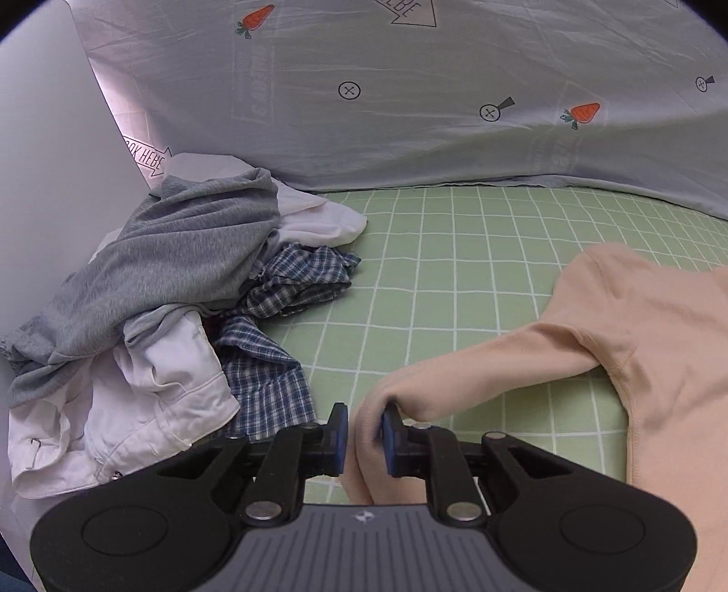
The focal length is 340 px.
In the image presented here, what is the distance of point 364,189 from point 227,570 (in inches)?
19.98

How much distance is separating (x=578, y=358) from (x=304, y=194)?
40.2 cm

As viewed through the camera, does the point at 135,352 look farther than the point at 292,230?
No

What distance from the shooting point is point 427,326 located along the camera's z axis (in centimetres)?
28.8

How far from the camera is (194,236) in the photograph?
0.835 feet

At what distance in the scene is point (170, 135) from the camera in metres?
0.46

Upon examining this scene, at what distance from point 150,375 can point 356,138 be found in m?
0.40

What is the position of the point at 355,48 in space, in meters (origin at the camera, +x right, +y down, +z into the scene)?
(-0.009, -0.358, 0.318)

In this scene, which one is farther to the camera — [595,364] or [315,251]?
[315,251]

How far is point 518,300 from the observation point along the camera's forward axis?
28.9cm

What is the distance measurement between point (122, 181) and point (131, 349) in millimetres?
396

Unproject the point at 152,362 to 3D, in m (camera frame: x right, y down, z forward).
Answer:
(-0.153, 0.022, 0.213)

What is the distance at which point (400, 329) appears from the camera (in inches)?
11.46

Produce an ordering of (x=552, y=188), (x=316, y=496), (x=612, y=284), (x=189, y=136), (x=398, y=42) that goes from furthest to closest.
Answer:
(x=189, y=136)
(x=552, y=188)
(x=398, y=42)
(x=612, y=284)
(x=316, y=496)

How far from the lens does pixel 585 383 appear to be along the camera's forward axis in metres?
0.22

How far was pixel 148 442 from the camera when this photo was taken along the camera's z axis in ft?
0.72

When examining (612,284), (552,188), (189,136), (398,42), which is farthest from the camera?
(189,136)

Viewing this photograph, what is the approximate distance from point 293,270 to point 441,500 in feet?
0.84

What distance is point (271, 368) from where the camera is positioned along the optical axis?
273 mm

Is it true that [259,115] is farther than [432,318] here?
Yes

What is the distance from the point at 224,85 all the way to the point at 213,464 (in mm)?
537

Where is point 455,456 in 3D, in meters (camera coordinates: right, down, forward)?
(0.025, 0.033, 0.083)

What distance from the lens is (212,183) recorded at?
0.903 ft
